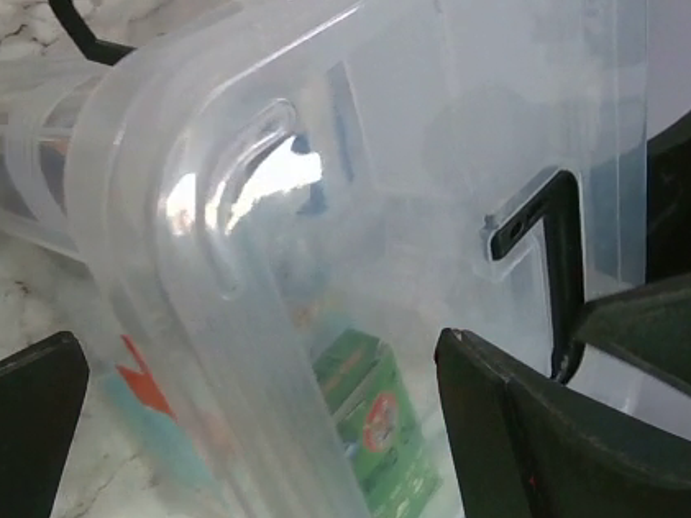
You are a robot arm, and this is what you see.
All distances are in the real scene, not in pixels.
[INFO] spatial distance point (242,118) to point (644,204): 184 millimeters
[INFO] spatial distance point (256,192) to point (240,225): 6 millimeters
[INFO] spatial distance point (462,315) to point (662,338): 74 millimeters
